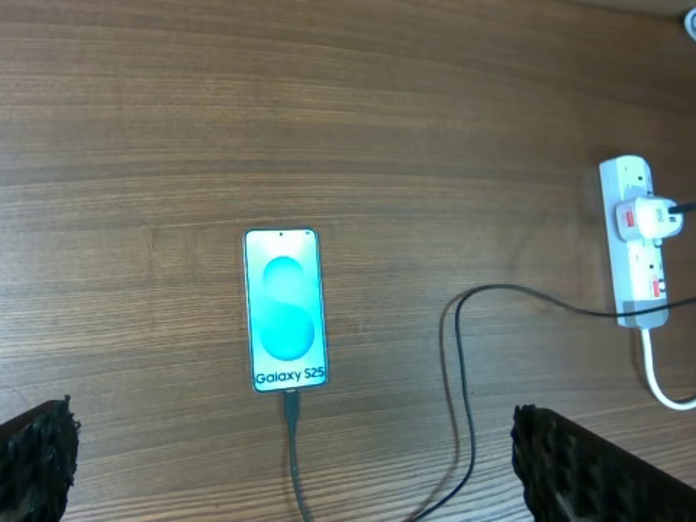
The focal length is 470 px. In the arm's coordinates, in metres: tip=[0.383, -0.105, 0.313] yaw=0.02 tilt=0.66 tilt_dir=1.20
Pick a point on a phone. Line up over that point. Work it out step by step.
Phone: pixel (282, 251)
Going straight down, the gripper lands at: (191, 353)
Gap right in the picture: about 0.077 m
Gap up in the picture: about 0.093 m
Picture right, in the arm's axes = (cos(yaw), sin(yaw)) = (cos(0.02), sin(0.02)) = (1.000, 0.020)
Picture up, in the arm's axes = (-sin(yaw), cos(yaw)) = (-0.020, 1.000)
Move = gap right * picture right + gap up * picture up = 0.077 * (1.000, 0.020) + 0.093 * (-0.020, 1.000) = (0.075, 0.095) m
New position = tip + move = (0.383, -0.105) + (0.075, 0.095) = (0.458, -0.010) m
Distance to move = sqrt(0.075^2 + 0.095^2) = 0.121 m
Already lined up (within 0.02 m)? 0.121 >= 0.02, so no
